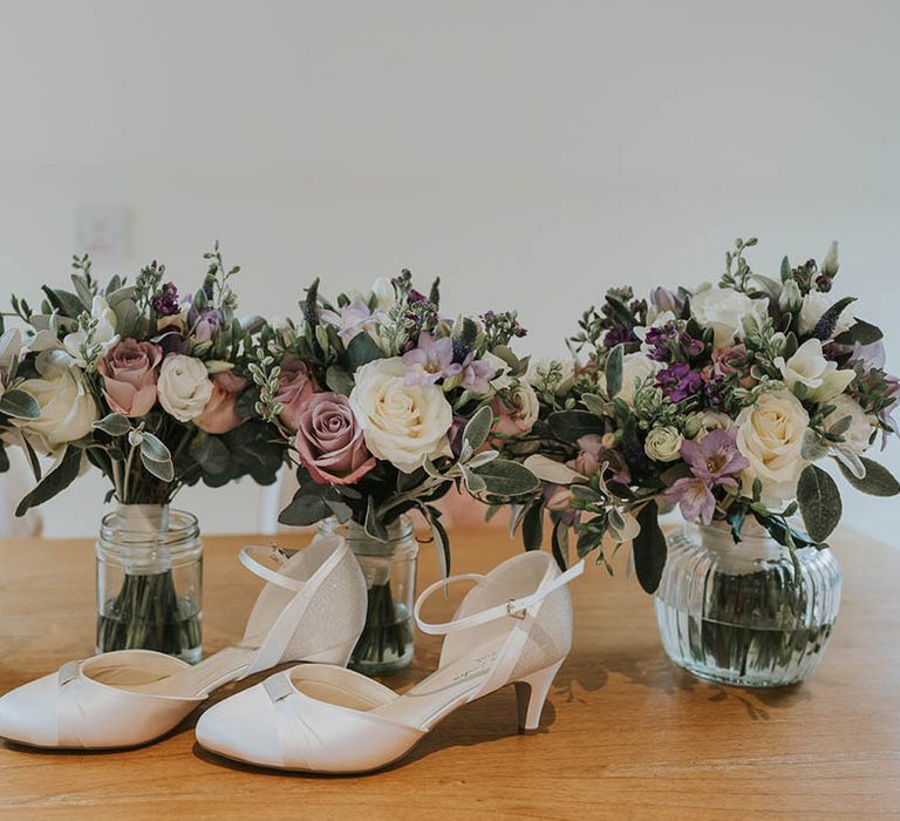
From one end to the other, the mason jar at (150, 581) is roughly 111 mm.
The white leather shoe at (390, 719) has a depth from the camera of 974 mm.
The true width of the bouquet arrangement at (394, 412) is 192 mm.
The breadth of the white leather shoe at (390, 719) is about 90 mm.
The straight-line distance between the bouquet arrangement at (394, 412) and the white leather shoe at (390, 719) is 209 mm.
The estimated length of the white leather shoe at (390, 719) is 261 mm.
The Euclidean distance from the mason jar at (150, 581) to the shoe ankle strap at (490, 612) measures 271 mm.
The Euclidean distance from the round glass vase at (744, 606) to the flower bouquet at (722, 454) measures 148 mm.
